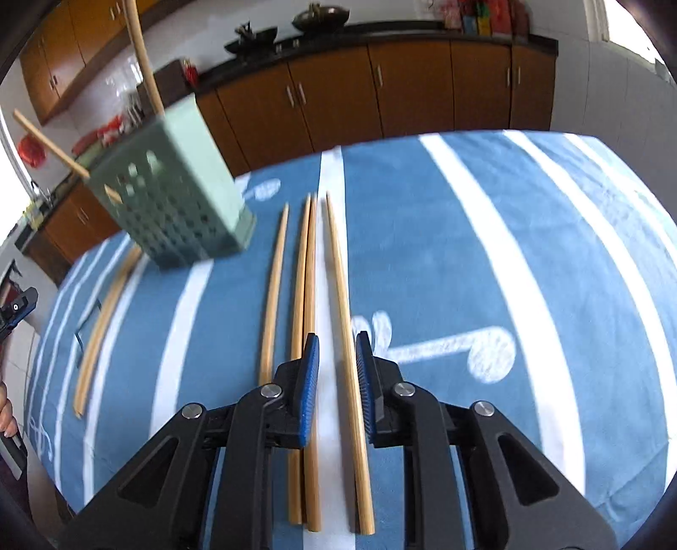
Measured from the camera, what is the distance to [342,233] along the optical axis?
0.703ft

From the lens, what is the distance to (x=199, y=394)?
5.95 inches

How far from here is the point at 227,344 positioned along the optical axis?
0.17 metres

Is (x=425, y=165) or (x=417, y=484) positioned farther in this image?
(x=425, y=165)

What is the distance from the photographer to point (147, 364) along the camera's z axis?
0.577 ft

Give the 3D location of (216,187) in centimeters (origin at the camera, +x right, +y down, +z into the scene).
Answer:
(-10.2, -7.4, 19.4)

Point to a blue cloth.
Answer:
(423,233)

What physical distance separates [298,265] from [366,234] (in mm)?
59

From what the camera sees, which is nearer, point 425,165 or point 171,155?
point 171,155

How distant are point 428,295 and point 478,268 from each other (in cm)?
4.3

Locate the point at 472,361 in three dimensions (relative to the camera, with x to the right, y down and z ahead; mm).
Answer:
(76, 49, 128)

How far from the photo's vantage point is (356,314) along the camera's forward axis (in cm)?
16.5

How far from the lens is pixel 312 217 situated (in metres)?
0.23

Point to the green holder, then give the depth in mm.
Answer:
(177,198), 179 mm

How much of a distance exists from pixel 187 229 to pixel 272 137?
1218 millimetres

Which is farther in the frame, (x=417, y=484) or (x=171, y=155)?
(x=171, y=155)

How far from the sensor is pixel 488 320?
0.14 metres

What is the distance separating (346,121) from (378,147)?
1065 millimetres

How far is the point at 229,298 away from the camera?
20.0cm
